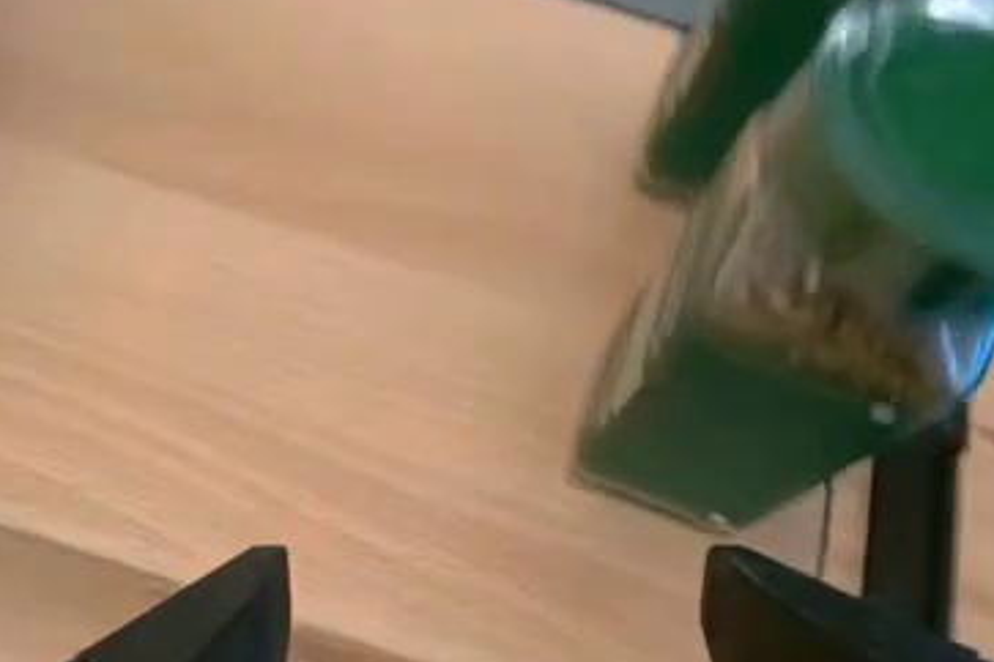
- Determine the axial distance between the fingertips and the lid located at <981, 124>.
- 1.2 inches
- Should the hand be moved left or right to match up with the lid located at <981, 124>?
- right
